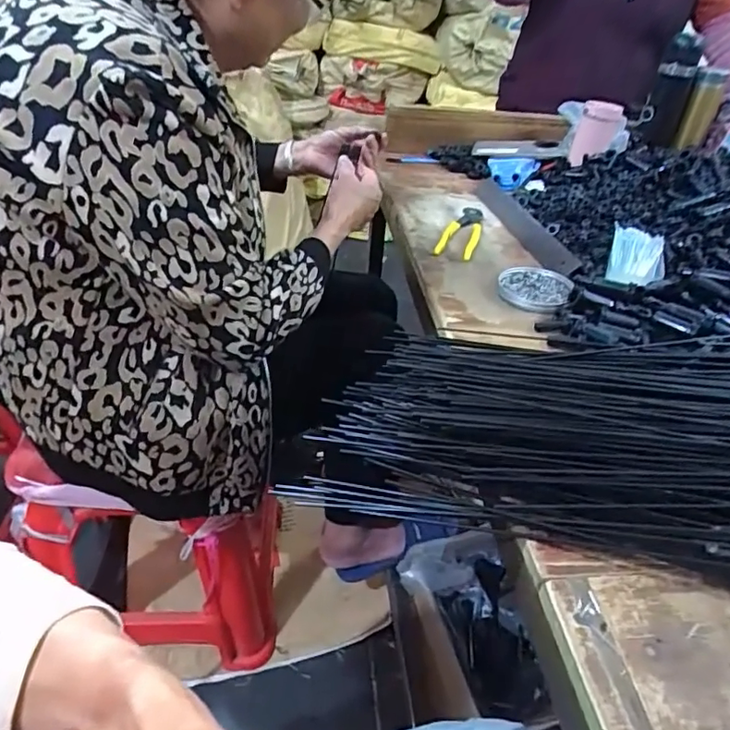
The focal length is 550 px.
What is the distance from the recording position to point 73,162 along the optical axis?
484 millimetres

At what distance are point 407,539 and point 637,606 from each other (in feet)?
2.12

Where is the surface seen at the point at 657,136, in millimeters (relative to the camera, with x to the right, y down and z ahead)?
(550, -430, 1031)

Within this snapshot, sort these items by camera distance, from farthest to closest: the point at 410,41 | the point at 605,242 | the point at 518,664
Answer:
the point at 410,41 > the point at 518,664 > the point at 605,242

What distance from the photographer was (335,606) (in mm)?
1077

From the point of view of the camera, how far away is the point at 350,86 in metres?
2.02

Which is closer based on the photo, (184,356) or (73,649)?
(73,649)

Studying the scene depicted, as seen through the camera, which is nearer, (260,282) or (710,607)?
(710,607)

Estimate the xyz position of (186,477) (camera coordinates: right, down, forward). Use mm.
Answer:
(-222, 139, 680)

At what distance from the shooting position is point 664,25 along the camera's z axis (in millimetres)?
1139

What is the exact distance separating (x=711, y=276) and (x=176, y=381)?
0.61 m

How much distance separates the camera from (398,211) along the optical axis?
2.735 feet

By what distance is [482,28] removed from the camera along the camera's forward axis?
6.062 ft

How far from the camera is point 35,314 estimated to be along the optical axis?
58.8cm

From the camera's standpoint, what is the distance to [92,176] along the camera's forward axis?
1.600ft

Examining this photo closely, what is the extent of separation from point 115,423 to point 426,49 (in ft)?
5.99

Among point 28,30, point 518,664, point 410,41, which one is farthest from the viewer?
point 410,41

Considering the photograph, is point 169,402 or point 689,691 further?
point 169,402

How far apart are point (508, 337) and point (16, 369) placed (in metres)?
0.54

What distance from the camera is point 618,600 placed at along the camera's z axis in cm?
34.7

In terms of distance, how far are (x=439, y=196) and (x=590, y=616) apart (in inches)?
27.68

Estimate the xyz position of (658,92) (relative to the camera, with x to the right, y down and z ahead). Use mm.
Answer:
(529, -490, 988)

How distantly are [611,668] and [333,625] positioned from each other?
2.761 ft
